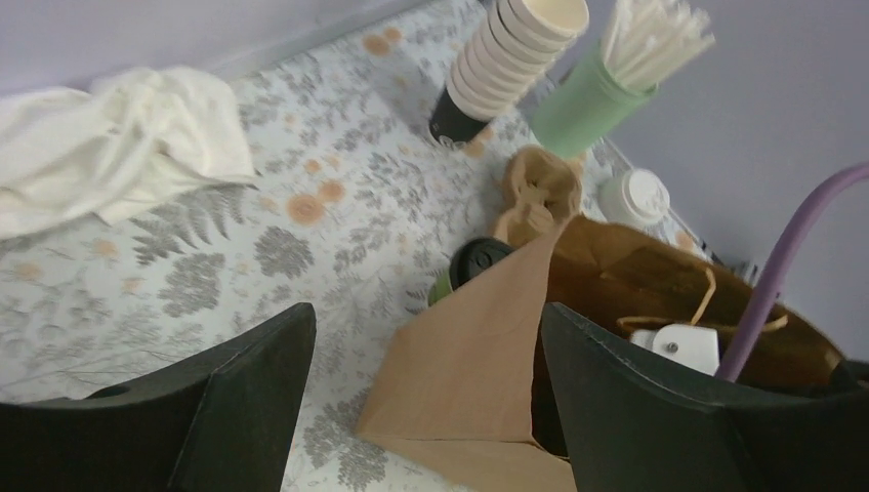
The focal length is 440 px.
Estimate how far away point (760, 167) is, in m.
0.705
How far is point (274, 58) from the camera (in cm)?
56.3
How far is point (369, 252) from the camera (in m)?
0.516
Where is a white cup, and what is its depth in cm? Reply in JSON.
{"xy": [547, 23], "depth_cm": 40.9}
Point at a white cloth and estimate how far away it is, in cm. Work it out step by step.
Location: (116, 148)
Edge pixels: (100, 80), (130, 215)
Size in pixels = √((130 - 100)² + (215 - 80)²) = 138 px
Physical size ≈ 12.8 cm
Depth = focal length · physical size / size in pixels = 440 · 12.8 / 138 = 40.8 cm
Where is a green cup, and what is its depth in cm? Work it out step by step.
Location: (586, 107)
Edge pixels: (567, 81), (611, 128)
Size in pixels = √((611 - 567)² + (128 - 81)²) = 64 px
Physical size ≈ 9.6 cm
Depth = focal length · physical size / size in pixels = 440 · 9.6 / 64 = 66.0 cm
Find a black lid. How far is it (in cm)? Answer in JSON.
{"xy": [484, 251], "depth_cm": 43.0}
